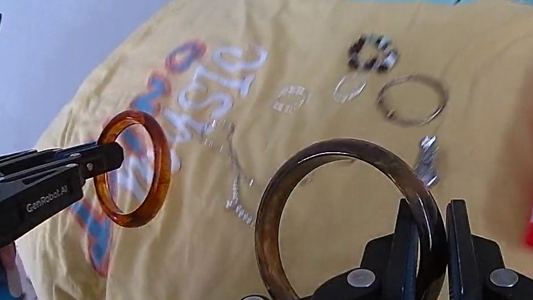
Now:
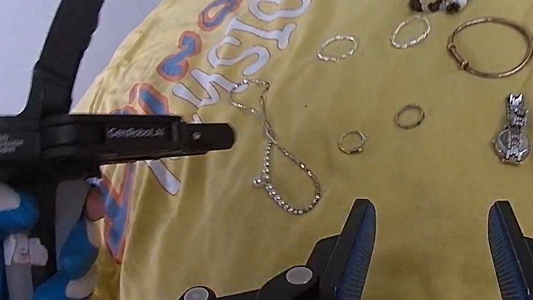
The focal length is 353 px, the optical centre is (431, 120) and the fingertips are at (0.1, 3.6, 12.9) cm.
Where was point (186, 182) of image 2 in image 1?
[167, 206]
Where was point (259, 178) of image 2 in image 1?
[230, 202]
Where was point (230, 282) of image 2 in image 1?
[208, 286]
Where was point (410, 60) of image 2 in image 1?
[348, 110]
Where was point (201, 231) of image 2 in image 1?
[181, 246]
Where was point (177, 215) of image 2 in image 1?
[160, 233]
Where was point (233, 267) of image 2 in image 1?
[210, 274]
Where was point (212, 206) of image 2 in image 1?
[191, 225]
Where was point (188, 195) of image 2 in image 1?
[169, 216]
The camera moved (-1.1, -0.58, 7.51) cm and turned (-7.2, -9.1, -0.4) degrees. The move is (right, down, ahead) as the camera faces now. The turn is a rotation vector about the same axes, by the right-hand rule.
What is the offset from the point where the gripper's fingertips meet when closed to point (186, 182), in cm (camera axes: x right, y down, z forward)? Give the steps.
Match in image 1: (167, 206)
Lens distortion: too large to triangulate
Depth by eye: about 24.3 cm
Right of the camera: about -20.8 cm
Down from the camera: about 5.3 cm
Offset = (right, down, depth) - fingertips = (-20.8, 5.3, 24.3) - (0.1, 3.6, 12.9) = (-20.9, 1.7, 11.4) cm
Between the fingers? no
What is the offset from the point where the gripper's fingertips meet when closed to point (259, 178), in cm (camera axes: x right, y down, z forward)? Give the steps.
Match in image 1: (230, 202)
Lens distortion: too large to triangulate
Depth by eye: about 23.5 cm
Right of the camera: about -12.7 cm
Down from the camera: about 4.3 cm
Offset = (right, down, depth) - fingertips = (-12.7, 4.3, 23.5) - (0.1, 3.6, 12.9) = (-12.8, 0.7, 10.6) cm
Between the fingers? no
